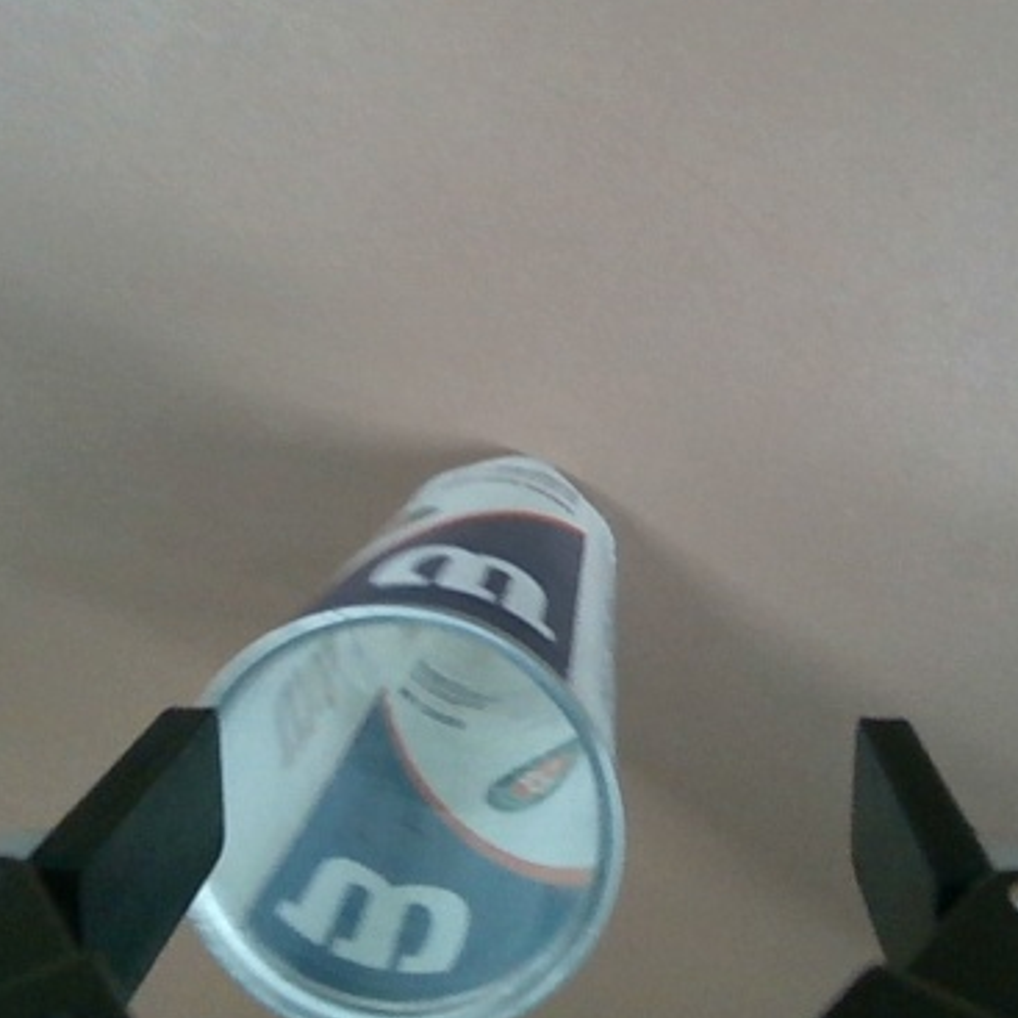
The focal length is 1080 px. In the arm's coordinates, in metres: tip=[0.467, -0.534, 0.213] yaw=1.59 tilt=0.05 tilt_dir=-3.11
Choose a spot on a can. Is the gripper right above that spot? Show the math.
Can: at (495, 592)
Spot straight below the gripper: (550, 717)
Offset right in the picture ≈ -0.013 m
Offset up in the picture ≈ 0.016 m
Picture right, in the arm's axes = (cos(yaw), sin(yaw)) = (cos(1.59), sin(1.59)) = (-0.019, 1.000)
Picture up, in the arm's axes = (-sin(yaw), cos(yaw)) = (-1.000, -0.019)
Move = offset right × picture right + offset up × picture up = -0.013 × (-0.019, 1.000) + 0.016 × (-1.000, -0.019) = (-0.016, -0.013) m
New position = tip + move = (0.467, -0.534) + (-0.016, -0.013) = (0.451, -0.547) m
Distance to move = √((-0.016)² + (-0.013)²) = 0.021 m
Lined up (within 0.02 m)? 0.021 ≥ 0.02, so no
